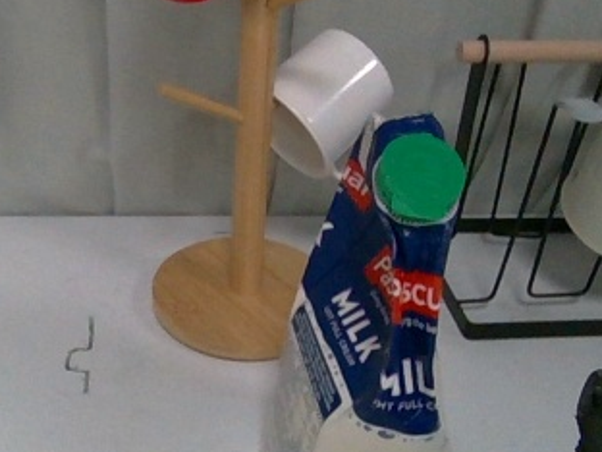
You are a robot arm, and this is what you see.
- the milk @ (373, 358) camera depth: 12.0 inches
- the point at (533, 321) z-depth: 21.4 inches
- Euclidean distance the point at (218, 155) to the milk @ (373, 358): 12.1 inches
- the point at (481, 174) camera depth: 24.0 inches
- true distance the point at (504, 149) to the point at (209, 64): 9.1 inches
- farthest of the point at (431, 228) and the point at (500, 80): the point at (500, 80)
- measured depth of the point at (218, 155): 22.8 inches
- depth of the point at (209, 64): 20.8 inches
